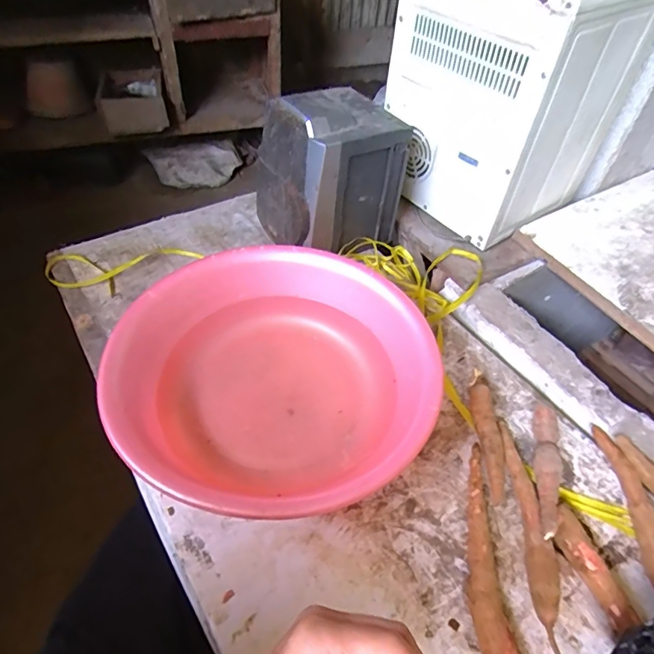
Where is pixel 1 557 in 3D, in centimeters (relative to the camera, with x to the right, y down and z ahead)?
(-72.9, 51.7, 104.6)

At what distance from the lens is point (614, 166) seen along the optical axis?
0.969 metres

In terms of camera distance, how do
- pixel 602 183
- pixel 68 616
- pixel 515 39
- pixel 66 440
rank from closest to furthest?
1. pixel 68 616
2. pixel 515 39
3. pixel 602 183
4. pixel 66 440

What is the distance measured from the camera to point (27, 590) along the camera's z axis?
1058 mm

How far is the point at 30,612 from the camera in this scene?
1.059 meters

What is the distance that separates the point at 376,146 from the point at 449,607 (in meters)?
0.657

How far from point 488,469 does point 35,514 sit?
1.092m

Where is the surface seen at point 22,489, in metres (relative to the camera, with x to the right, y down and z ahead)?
(-0.765, 0.408, 1.172)

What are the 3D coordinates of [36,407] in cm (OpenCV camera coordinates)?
(-92.0, 25.5, 147.9)

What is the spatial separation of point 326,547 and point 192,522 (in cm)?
16.2

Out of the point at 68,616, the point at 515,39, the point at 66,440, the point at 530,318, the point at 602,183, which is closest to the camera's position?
the point at 68,616

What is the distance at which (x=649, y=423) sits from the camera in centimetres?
67.9

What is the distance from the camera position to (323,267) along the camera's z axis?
74.1 cm

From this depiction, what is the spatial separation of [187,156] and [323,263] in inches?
67.94

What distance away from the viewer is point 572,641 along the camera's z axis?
1.650 ft

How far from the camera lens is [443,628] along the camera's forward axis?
0.502 m

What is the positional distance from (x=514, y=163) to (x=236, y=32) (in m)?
1.700

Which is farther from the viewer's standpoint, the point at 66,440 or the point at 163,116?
the point at 163,116

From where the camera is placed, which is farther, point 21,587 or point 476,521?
point 21,587

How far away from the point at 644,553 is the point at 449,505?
228mm

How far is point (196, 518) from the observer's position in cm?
55.9

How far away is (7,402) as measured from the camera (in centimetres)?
145.2

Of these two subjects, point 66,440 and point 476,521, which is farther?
point 66,440
